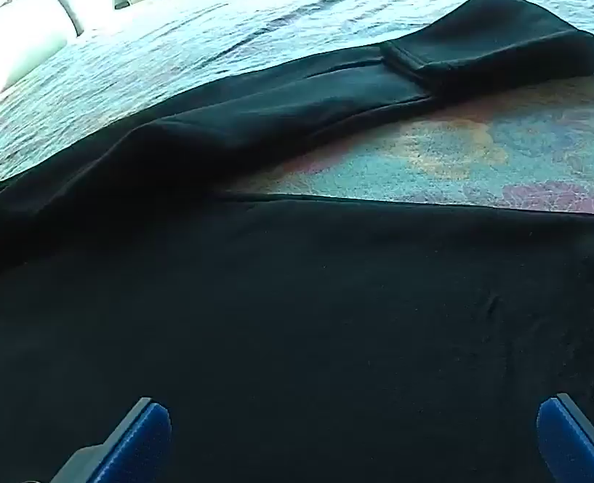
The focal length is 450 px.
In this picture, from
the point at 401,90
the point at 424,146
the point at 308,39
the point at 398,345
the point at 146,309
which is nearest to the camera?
the point at 398,345

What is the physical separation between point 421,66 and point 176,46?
54.0 centimetres

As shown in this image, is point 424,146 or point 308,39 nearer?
point 424,146

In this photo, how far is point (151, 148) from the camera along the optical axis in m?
0.298

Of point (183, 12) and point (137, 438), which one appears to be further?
point (183, 12)

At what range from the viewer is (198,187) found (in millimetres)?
304

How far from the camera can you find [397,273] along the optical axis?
201 mm

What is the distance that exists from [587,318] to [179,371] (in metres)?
0.177

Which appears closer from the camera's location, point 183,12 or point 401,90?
point 401,90

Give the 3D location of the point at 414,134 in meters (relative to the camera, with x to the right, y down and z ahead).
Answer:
(0.079, -0.074, 0.295)

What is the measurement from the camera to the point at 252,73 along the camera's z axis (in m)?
0.454

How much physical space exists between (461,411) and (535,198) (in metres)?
0.136

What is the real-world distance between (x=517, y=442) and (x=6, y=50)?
1.608 m

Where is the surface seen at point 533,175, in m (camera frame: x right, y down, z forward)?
(0.136, -0.041, 0.234)

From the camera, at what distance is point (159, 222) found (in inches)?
11.06

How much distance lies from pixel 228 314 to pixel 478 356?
0.373 feet

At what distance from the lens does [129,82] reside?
0.638 metres

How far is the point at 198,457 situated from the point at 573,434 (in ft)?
0.437

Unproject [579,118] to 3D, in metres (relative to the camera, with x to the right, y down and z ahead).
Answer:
(0.200, -0.093, 0.269)

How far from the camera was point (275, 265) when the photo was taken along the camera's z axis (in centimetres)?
22.4

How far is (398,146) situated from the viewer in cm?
28.9

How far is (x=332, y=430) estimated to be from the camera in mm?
152

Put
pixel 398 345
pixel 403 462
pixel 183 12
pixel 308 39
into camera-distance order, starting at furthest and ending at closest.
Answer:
pixel 183 12 → pixel 308 39 → pixel 398 345 → pixel 403 462
